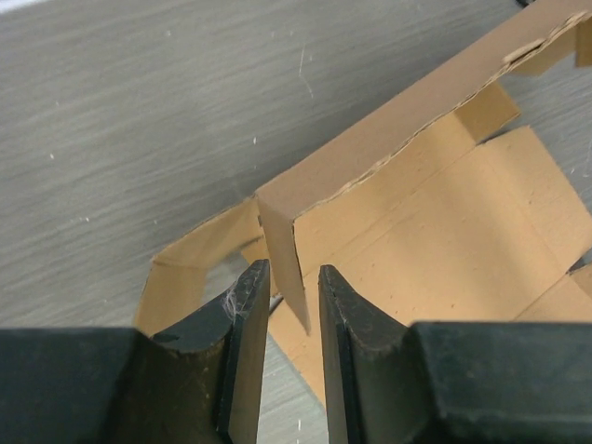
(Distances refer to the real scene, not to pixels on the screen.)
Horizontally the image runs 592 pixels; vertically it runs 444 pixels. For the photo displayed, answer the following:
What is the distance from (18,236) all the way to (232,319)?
0.369 meters

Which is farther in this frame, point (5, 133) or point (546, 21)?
point (5, 133)

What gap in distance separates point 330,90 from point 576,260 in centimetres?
34.4

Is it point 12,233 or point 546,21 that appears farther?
point 12,233

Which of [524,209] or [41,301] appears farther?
[524,209]

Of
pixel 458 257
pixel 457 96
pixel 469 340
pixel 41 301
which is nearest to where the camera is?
pixel 469 340

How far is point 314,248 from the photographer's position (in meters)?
0.383

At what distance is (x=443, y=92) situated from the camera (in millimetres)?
189

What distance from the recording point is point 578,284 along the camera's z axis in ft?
1.362

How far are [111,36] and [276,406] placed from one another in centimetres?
41.7

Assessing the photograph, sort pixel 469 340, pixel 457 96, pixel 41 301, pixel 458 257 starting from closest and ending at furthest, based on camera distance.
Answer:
1. pixel 469 340
2. pixel 457 96
3. pixel 41 301
4. pixel 458 257

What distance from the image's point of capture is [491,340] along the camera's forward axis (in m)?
0.034

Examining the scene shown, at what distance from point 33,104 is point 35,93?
0.012 m

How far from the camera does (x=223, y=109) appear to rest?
1.257 feet

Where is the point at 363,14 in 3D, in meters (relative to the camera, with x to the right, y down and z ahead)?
(0.076, -0.235, 0.409)

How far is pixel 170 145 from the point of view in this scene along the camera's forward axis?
374mm

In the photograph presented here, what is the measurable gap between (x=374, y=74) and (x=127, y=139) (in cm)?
27.4

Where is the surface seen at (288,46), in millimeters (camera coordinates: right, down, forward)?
(-9, -192, 396)

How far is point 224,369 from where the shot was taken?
63 millimetres

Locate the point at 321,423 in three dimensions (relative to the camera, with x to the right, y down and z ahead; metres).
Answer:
(0.026, 0.207, 0.370)

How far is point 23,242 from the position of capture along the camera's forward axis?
13.82 inches

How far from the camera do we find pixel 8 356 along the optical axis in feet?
0.108

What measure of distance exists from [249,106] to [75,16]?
0.656 feet
